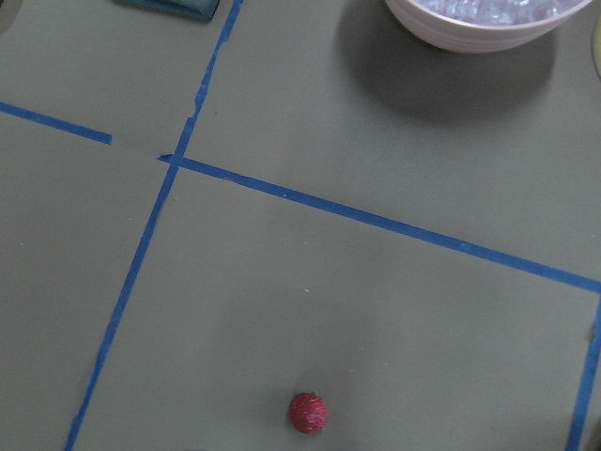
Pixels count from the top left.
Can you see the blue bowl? nope
Estimate how far from the lens pixel (462, 31) is. 33.3cm.
Please tell me the depth of pixel (500, 152) as seen from the camera. The depth is 39.2cm.
How far off is pixel (413, 368) from the strawberry at (309, 412)? Just about 9.6cm.
